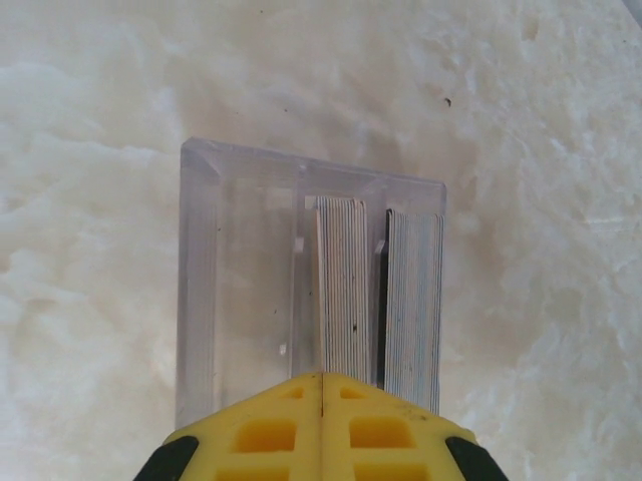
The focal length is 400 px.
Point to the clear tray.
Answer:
(206, 301)

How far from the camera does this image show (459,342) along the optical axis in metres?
0.219

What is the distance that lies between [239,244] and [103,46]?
0.087m

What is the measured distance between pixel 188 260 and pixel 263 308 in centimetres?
3.7

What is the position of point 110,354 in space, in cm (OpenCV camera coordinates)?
(-7.7, 4.0, 14.4)

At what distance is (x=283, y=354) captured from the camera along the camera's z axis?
173 mm

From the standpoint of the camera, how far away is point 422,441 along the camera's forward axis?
62mm

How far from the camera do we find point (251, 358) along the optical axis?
0.167 metres

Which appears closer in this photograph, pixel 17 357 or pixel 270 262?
pixel 17 357

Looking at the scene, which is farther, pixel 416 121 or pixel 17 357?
pixel 416 121

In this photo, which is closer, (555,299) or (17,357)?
(17,357)

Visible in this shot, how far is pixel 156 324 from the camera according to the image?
0.495ft

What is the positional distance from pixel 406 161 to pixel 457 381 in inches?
4.89

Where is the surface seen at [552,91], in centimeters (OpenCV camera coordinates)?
(14.8, -9.8, 25.0)

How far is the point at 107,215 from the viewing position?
0.469 ft

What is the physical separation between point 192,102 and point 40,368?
111mm

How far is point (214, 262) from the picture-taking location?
16.0cm

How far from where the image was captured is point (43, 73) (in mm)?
134
